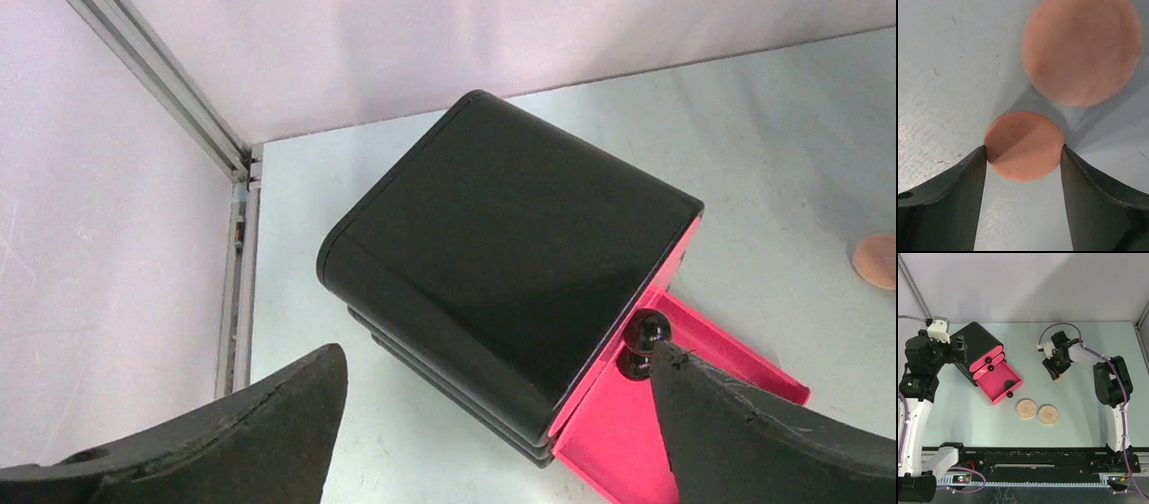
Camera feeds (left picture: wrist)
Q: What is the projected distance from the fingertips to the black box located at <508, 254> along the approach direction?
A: 149 mm
